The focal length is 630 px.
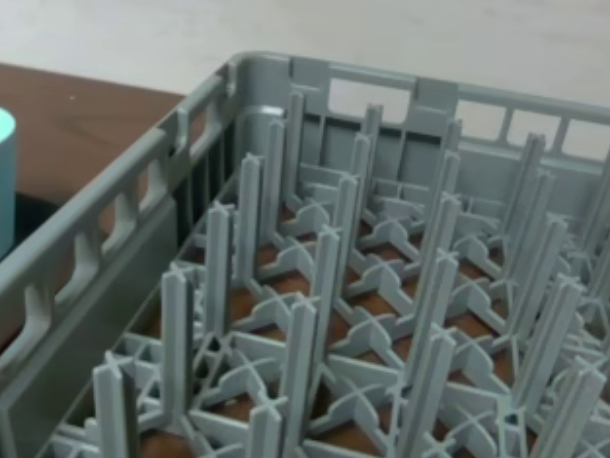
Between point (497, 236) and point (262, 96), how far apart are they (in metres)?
0.20

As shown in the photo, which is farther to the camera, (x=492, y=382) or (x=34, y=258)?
(x=492, y=382)

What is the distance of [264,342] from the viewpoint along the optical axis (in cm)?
33.3

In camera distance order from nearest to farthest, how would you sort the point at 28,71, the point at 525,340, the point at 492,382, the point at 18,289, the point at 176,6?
the point at 18,289 → the point at 492,382 → the point at 525,340 → the point at 176,6 → the point at 28,71

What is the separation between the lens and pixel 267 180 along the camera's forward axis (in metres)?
0.40

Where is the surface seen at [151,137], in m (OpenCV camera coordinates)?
(-0.082, -0.049, 0.333)

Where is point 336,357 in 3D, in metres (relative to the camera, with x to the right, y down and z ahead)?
(0.016, 0.066, 0.329)

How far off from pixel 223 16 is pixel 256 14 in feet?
0.11

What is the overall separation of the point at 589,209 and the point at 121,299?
32.5 cm

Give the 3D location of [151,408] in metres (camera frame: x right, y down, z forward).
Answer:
(-0.070, 0.082, 0.293)

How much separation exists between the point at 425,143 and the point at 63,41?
0.40 metres

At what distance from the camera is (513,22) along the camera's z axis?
0.55 m

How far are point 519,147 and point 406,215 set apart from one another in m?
0.10

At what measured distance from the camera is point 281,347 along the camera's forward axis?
0.33 m

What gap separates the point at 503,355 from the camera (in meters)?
0.35

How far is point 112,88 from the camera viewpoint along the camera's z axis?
0.64 m

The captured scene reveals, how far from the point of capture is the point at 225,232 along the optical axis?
1.038 ft

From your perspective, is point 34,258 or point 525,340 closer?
point 34,258

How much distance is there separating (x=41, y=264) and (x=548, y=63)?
0.47 metres

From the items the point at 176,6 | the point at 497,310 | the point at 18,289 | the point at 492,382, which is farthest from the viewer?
the point at 176,6

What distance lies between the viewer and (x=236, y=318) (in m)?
0.36

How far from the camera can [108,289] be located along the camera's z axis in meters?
0.30

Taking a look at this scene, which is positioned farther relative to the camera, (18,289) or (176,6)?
(176,6)
